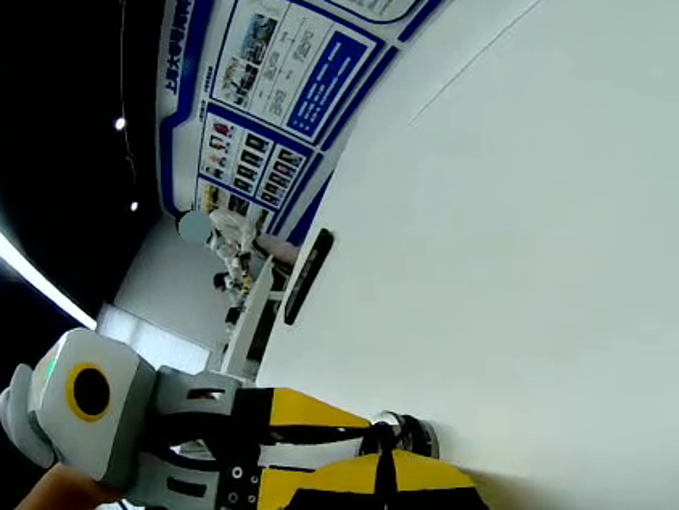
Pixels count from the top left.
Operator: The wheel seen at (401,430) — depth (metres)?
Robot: 0.12m
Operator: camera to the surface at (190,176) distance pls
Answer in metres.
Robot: 3.49m
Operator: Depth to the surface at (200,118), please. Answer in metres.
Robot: 2.77m
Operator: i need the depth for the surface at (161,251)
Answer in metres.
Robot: 4.17m
